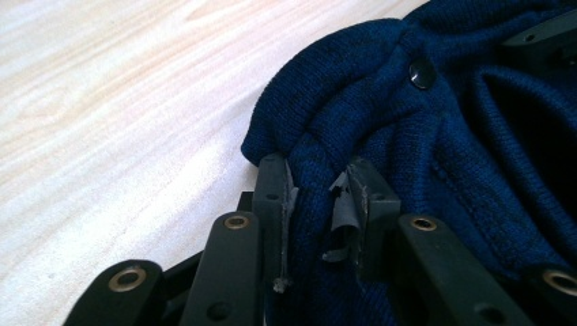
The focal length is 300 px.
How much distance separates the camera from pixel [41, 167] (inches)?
About 4.6in from the camera.
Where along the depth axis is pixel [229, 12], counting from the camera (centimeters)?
I'd say 15.1cm.
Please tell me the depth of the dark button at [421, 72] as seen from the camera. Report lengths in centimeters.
The dark button at [421, 72] sits about 9.7cm away.
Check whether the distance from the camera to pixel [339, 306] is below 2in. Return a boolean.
false
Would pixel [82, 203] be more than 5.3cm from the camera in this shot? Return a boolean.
true
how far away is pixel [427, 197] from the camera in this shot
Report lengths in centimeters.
8.9cm.
